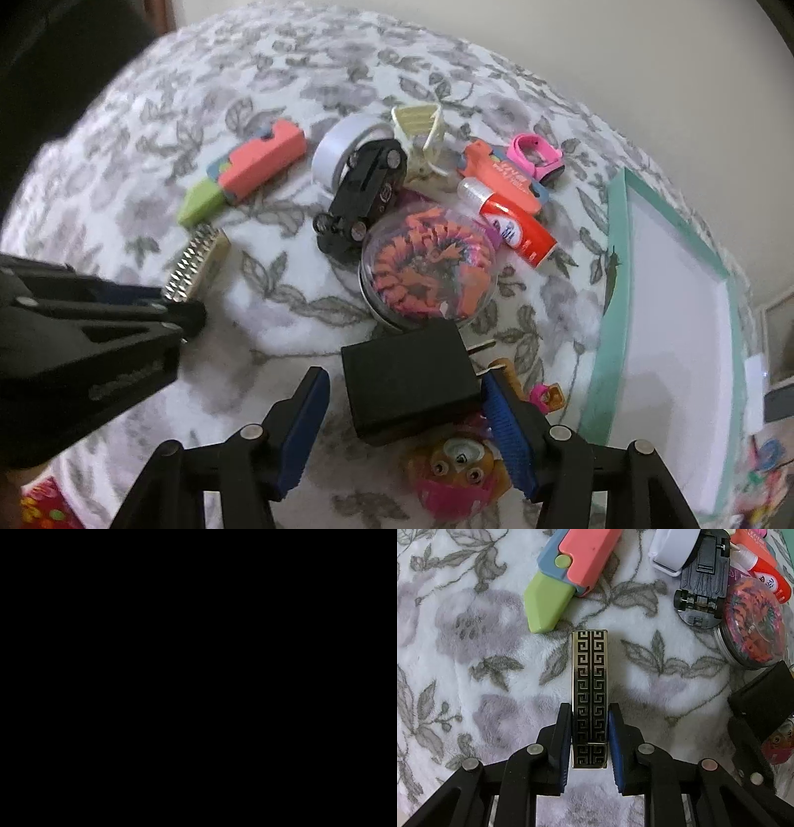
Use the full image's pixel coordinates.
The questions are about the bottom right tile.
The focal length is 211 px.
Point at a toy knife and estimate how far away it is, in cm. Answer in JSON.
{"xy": [569, 564], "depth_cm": 12.3}
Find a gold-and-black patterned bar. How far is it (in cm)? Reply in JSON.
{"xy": [590, 691], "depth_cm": 11.7}
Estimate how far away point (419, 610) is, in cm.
13.1
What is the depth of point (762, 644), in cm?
11.6
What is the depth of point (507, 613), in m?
0.135
